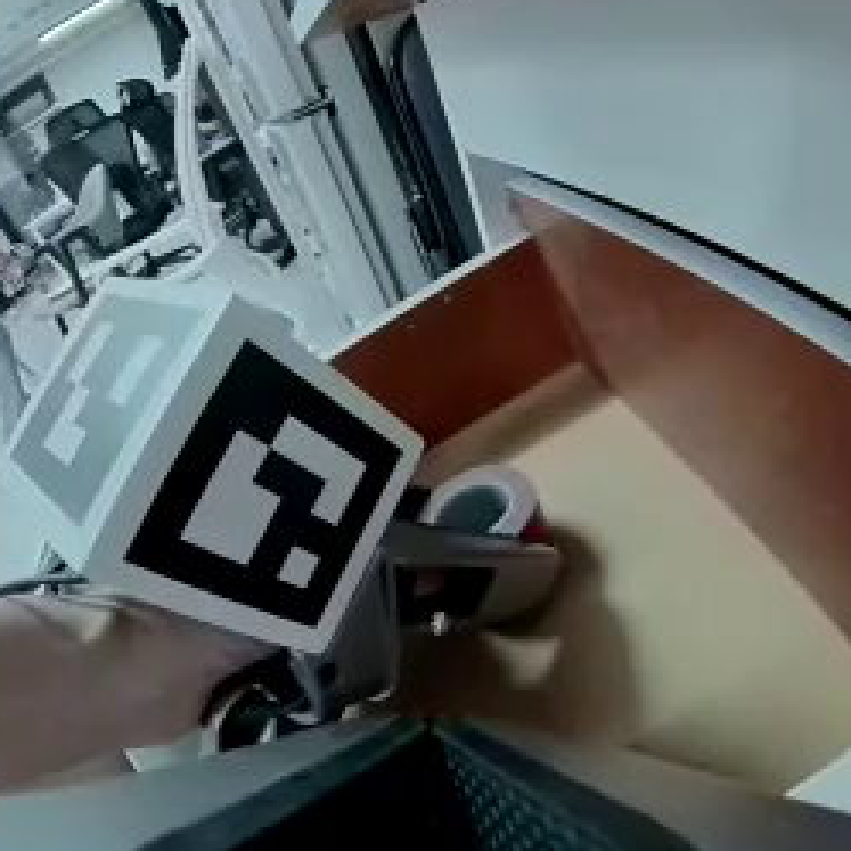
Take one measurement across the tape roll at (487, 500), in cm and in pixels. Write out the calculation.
Actual size ≈ 5.5 cm
Opposite edges: (428, 500), (538, 500)
Apparent size = 538 - 428 = 110 px
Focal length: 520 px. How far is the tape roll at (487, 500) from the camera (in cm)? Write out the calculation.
Distance from the camera = focal length * actual size / apparent size = 520 * 5.5 / 110 = 26.0 cm
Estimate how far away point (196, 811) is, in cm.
6.3
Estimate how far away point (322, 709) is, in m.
0.139
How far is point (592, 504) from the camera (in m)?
0.270
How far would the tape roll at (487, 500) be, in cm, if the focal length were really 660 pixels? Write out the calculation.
Distance from the camera = focal length * actual size / apparent size = 660 * 5.5 / 110 = 33.0 cm
